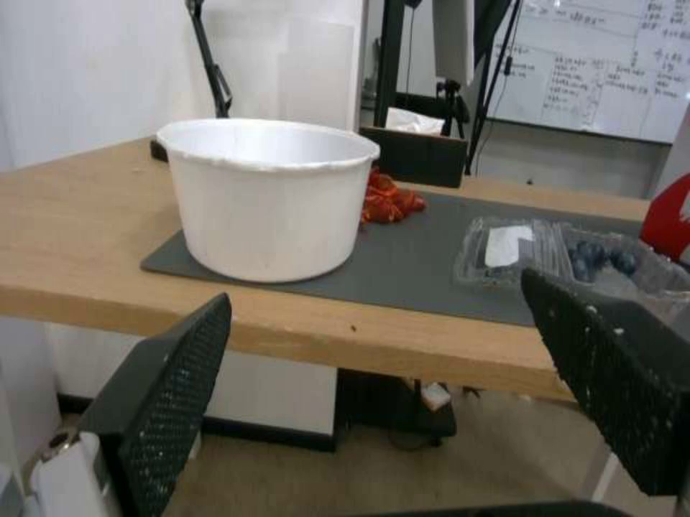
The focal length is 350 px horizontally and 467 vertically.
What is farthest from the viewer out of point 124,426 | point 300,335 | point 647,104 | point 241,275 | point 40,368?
point 647,104

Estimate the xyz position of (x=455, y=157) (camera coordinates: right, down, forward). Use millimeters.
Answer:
(233, -164, 735)

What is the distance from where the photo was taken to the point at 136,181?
0.556m

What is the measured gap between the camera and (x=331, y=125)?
2.759ft

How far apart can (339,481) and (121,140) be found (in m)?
0.977

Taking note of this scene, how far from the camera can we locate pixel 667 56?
233.0 cm

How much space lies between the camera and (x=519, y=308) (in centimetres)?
34.5

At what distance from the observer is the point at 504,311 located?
337mm

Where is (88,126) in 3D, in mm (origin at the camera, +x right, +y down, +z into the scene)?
(-675, -268, 910)

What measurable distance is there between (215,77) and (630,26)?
2.792 meters

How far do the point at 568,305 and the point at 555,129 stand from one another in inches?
116.31

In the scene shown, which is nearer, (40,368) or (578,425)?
(40,368)

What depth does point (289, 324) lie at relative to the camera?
0.286 metres

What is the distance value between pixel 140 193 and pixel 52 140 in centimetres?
65.6

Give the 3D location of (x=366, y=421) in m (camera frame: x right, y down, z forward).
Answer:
(0.079, 0.424, 1.236)

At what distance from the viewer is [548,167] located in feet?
9.438

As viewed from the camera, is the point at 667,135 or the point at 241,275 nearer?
the point at 241,275

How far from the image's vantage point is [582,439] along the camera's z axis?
135.2 cm

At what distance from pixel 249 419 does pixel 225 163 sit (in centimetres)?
104.4

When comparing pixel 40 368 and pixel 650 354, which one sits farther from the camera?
pixel 40 368

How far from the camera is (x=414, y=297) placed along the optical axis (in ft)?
1.123

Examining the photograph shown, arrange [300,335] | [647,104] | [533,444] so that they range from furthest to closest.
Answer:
1. [647,104]
2. [533,444]
3. [300,335]

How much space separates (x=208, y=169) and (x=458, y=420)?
4.364ft
